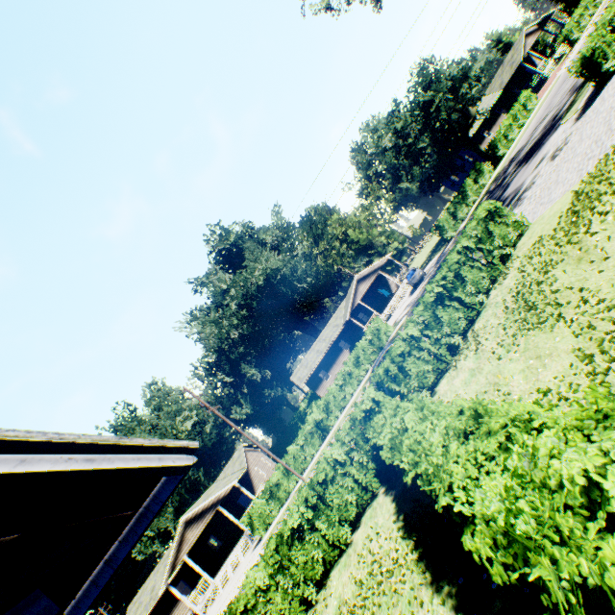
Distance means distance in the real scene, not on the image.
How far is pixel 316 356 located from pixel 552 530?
4234 centimetres

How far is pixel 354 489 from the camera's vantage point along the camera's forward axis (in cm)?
1000

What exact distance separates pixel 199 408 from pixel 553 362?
72.0 m

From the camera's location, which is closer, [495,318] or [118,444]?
[118,444]

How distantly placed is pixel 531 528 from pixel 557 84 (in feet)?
146

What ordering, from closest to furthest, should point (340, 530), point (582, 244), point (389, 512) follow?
1. point (582, 244)
2. point (389, 512)
3. point (340, 530)

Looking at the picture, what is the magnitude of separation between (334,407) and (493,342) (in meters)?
19.8

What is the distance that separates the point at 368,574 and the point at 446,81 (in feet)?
135

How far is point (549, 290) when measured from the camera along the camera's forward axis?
7.40 m

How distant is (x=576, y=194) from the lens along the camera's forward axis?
29.7ft

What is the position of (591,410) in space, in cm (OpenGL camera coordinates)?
(203, -74, -220)

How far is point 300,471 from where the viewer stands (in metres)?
25.8

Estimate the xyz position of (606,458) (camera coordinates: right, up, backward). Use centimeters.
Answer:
(185, -94, -191)

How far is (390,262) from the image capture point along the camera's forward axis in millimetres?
65500

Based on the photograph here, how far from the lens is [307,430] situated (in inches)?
1054

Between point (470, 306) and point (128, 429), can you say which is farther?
point (128, 429)

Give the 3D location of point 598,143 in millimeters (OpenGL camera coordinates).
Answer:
(9918, 5590, -10492)

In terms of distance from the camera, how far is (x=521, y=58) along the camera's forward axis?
4212cm

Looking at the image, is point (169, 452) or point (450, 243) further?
point (450, 243)

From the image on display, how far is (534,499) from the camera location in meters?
2.10

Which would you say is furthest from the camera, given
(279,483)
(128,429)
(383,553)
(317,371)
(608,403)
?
(128,429)

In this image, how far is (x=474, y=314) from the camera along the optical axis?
1149 cm

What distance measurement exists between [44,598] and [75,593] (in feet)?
3.83
